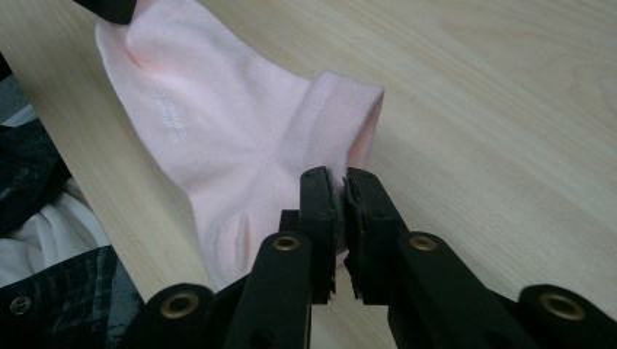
Is the gap between the camera and the spot at (221, 87) smaller than 300 millimetres? Return a boolean. -> True
I'm trying to figure out if the spot at (69, 111) or the ribbed cuff seen at (349, 124) is closer to the camera. Which? -> The ribbed cuff seen at (349, 124).
Okay, how far behind the spot at (303, 242) does the spot at (498, 109) sit? -> 102 millimetres.
Is the spot at (351, 35) less than 420 millimetres from the camera? Return a boolean. -> True
Work out how far the spot at (256, 25) is from the camera's viewpoint. -> 232 millimetres.
